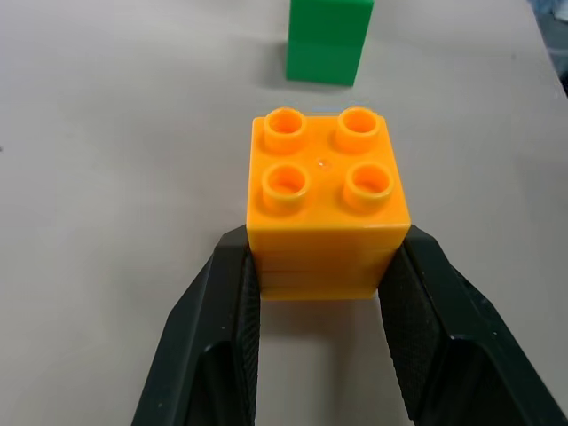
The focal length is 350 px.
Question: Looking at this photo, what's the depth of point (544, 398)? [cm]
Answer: Its depth is about 5.3 centimetres.

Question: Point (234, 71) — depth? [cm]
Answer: The depth is 15.5 centimetres.

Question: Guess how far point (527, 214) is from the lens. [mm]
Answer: Around 117 millimetres.

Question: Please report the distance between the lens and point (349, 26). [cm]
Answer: I'd say 13.2 centimetres.

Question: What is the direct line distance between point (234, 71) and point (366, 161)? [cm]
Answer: I'd say 10.3 centimetres.

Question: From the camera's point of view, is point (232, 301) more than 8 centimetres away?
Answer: Nope.

